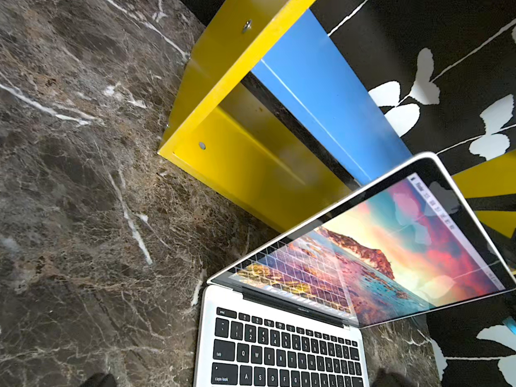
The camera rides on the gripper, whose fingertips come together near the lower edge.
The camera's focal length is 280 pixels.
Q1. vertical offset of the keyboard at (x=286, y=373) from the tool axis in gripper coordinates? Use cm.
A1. Down: 19.0 centimetres.

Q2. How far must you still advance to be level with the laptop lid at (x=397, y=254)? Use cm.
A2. 13.7 centimetres.

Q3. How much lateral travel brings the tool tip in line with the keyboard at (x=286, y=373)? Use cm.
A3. Right: 4.7 centimetres.

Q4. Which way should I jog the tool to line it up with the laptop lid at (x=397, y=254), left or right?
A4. Right.

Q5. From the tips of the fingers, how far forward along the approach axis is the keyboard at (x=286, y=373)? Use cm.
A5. 14.7 centimetres.

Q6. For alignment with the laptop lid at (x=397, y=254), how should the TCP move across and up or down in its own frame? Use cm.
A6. Right: 12.8 centimetres, down: 3.6 centimetres.

